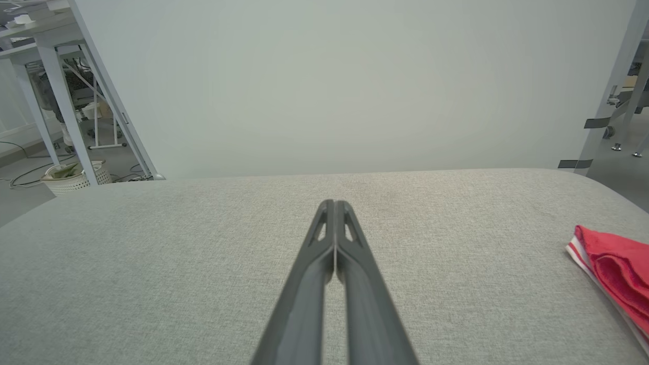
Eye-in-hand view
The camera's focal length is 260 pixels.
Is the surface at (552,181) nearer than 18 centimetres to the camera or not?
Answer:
no
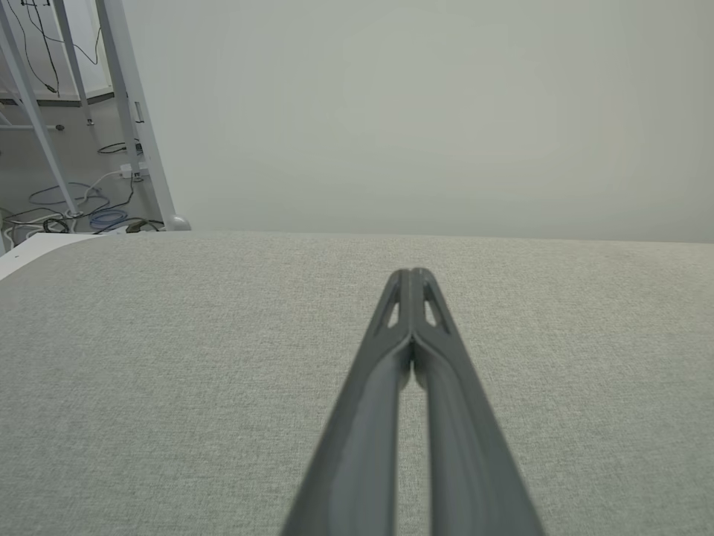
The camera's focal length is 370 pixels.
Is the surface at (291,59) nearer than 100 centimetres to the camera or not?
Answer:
yes
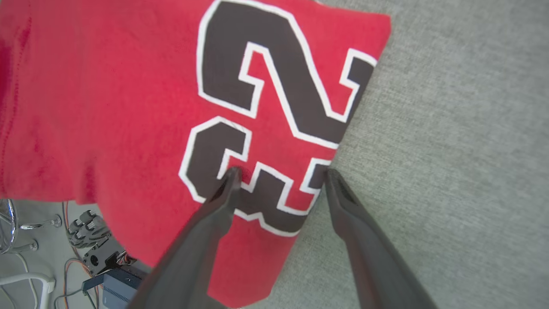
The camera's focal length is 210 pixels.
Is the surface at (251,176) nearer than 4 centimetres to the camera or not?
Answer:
no
